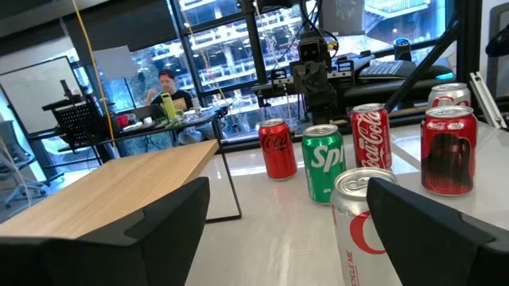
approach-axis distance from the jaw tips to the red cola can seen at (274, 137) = 39.6 cm
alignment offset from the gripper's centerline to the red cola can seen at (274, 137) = right: 2.4 cm / down: 10.7 cm
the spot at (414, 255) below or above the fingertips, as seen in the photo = below
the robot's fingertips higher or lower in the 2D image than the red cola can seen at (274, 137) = lower
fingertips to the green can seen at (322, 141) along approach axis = 26.4 cm
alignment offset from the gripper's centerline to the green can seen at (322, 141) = right: 8.6 cm / down: 6.9 cm
